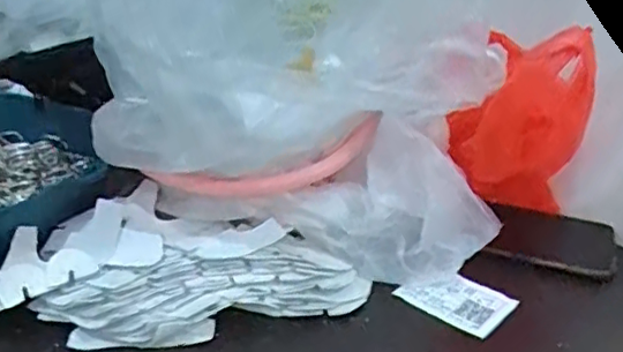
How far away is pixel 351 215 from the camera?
54.5cm

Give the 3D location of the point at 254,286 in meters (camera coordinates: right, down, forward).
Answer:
(-0.043, 0.084, 0.507)

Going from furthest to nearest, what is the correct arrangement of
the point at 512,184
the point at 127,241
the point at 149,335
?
the point at 512,184 → the point at 127,241 → the point at 149,335

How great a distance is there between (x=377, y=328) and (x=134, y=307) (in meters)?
0.180

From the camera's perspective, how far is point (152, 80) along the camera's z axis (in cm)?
47.8

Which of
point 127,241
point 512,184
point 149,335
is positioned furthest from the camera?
point 512,184

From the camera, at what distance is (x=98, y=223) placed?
53.2 cm

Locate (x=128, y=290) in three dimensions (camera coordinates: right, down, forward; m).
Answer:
(-0.134, 0.084, 0.491)

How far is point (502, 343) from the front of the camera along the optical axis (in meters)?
0.497

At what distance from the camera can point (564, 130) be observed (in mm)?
544

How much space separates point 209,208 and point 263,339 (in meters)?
0.119

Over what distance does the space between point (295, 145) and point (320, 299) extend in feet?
0.390

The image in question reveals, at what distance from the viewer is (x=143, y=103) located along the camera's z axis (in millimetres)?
485

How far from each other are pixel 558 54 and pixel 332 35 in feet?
0.583

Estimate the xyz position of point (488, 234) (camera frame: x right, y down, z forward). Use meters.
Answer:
(0.148, 0.049, 0.566)

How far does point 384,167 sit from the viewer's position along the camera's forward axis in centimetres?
53.8

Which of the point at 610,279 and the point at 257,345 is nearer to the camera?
the point at 257,345

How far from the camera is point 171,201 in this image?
1.787 ft

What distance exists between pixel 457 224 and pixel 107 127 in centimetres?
29.3

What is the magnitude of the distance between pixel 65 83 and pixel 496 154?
0.374m

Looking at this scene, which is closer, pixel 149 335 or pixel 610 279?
pixel 149 335

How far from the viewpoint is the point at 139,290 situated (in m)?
0.492

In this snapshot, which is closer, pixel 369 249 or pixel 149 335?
pixel 149 335
